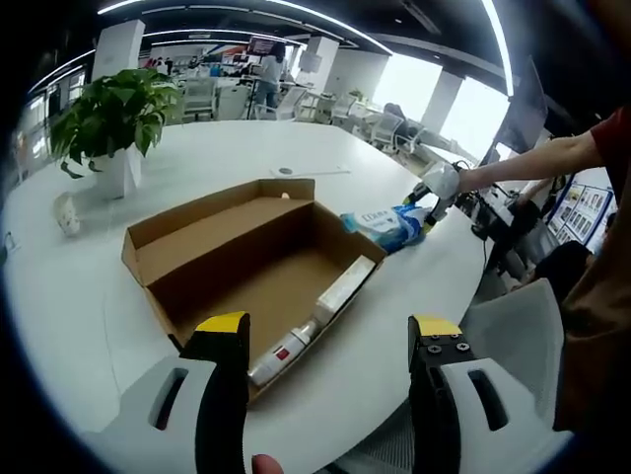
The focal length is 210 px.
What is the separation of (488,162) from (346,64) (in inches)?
249.14

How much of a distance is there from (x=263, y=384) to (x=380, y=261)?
23.9 centimetres

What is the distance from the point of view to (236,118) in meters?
2.609

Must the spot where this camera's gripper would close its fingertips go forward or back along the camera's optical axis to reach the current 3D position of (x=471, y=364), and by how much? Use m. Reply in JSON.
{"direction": "back", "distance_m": 0.072}

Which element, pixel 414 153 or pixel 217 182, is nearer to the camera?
pixel 217 182

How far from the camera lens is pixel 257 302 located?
27.8 centimetres

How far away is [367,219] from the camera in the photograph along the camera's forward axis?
1.336 feet

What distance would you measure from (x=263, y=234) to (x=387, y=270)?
0.259 metres

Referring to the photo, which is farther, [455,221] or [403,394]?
[455,221]

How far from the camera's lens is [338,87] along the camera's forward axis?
18.209 ft

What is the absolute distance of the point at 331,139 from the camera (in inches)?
38.92

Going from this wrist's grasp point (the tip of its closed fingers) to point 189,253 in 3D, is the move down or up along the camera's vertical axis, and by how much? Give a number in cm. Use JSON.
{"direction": "up", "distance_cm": 2.1}

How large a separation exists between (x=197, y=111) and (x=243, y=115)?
0.722m

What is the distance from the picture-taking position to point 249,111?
8.664ft

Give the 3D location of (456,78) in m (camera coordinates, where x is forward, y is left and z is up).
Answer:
(3.337, -3.266, 3.725)

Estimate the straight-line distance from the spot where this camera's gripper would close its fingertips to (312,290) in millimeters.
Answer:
204

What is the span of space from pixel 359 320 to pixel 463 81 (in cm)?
583.8

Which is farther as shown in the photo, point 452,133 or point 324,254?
point 452,133

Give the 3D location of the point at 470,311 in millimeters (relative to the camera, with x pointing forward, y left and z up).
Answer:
(369, -338, -189)

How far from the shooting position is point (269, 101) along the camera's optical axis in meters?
2.479

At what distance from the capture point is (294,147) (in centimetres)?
76.2

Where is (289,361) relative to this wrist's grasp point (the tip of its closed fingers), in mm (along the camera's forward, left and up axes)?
(84, 39, -105)

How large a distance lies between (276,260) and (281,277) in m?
0.036

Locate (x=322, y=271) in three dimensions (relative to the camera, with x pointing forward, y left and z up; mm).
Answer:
(359, 3, -72)

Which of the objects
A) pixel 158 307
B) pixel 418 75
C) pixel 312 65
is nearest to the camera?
pixel 158 307

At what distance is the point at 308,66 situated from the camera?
2911mm

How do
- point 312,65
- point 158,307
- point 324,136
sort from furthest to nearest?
point 312,65, point 324,136, point 158,307
